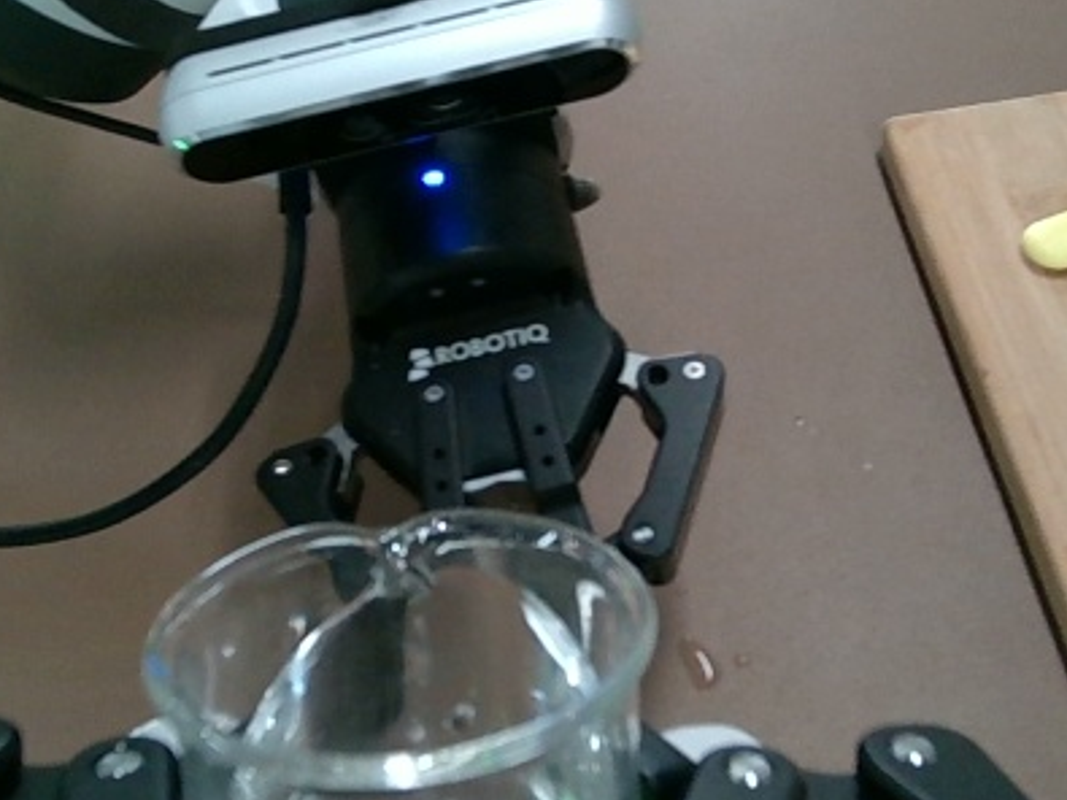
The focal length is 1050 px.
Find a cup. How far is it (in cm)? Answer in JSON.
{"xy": [398, 706], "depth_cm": 14.2}
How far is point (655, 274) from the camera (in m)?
0.430
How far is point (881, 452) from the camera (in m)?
0.370
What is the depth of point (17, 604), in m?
0.385
